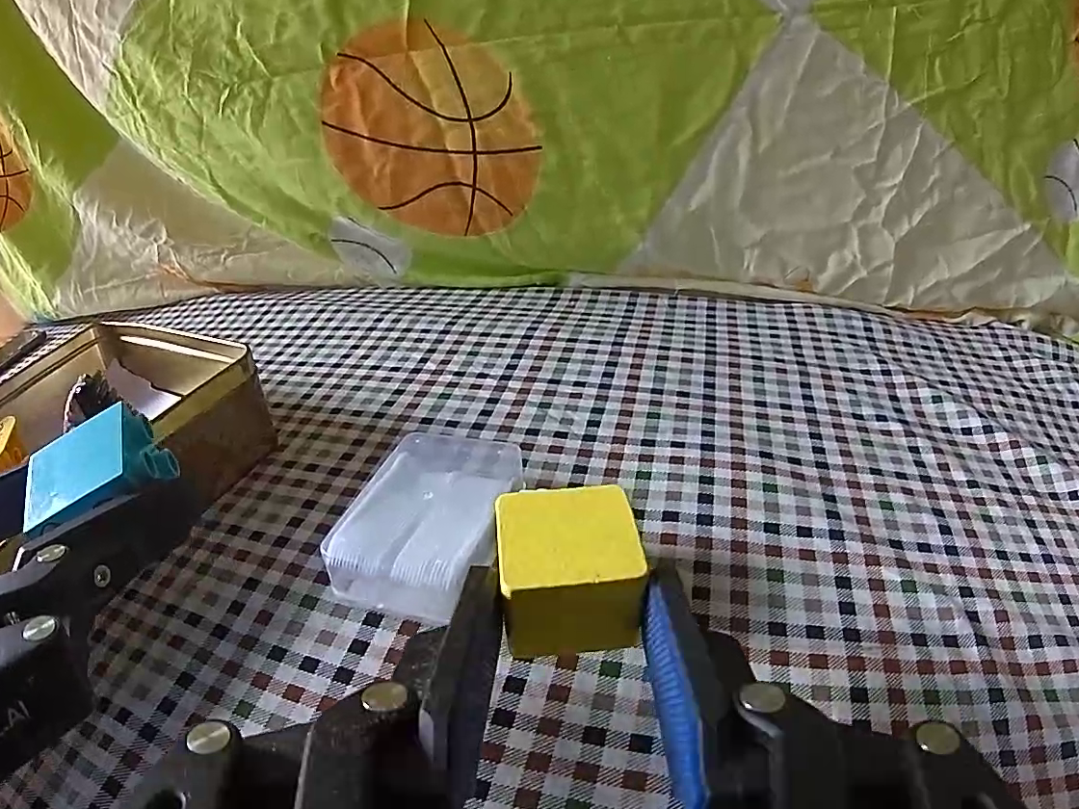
### To shrink the gap between the blue block at pixel column 108, row 456 and the yellow cube at pixel column 568, row 548, which way in the picture should the blue block at pixel column 108, row 456 be slid, right or left?
Right.

### If the yellow cube at pixel column 568, row 548's image x-coordinate (increasing rightward) were mistakenly reported using the blue block at pixel column 108, row 456's, would the value be too small or too large?
Too small.

